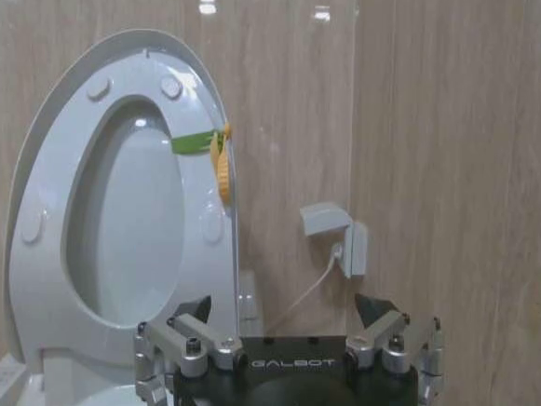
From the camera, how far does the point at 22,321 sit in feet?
1.548

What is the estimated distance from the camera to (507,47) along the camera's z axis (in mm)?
364

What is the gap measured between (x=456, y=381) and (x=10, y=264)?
0.690 m

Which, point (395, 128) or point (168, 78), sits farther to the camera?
point (395, 128)

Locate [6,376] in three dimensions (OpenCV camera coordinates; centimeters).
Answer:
(-43.0, 21.3, 48.8)

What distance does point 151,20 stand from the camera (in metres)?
0.819

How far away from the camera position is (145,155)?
0.573 meters

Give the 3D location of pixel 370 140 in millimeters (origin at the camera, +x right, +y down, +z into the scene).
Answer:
(267, -126, 810)

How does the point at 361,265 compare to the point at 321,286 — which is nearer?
the point at 361,265

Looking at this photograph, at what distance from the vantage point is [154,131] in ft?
1.888

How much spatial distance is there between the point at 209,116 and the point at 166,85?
3.89 inches

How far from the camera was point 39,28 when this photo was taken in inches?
31.80

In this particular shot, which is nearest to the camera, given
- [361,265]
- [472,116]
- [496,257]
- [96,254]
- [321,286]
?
[496,257]

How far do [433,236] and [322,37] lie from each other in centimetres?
53.5

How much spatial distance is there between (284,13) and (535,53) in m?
0.635

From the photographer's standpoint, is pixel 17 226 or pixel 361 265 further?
pixel 361 265

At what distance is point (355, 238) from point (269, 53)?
1.452 ft

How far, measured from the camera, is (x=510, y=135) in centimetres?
35.4

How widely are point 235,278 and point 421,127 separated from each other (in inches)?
15.66

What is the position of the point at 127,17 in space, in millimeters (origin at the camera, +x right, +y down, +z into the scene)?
(-386, -375, 820)

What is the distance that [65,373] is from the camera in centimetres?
48.6

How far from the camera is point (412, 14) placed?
607 millimetres

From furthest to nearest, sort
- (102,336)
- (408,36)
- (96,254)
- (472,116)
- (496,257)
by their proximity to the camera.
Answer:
(408,36) → (96,254) → (102,336) → (472,116) → (496,257)
